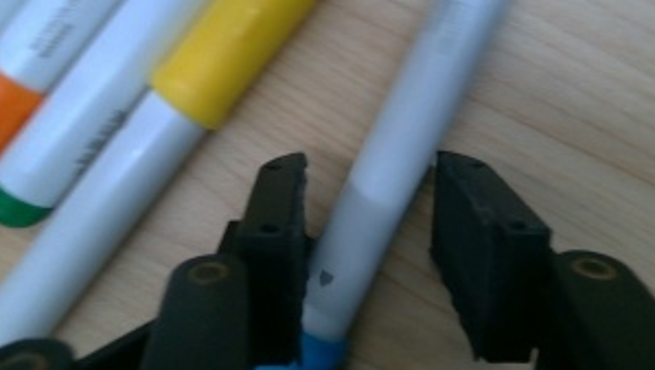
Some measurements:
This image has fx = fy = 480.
Can you see whether the spot at column 476, row 248 or the spot at column 345, row 349 is farther from the camera?

The spot at column 345, row 349 lies farther out.

Can you see whether the yellow-capped marker seen at column 239, row 27 or the spot at column 156, row 270 is farther from the camera?

The spot at column 156, row 270 lies farther out.

How much distance separates the camera from the spot at column 364, row 108?

That's 11.0cm.

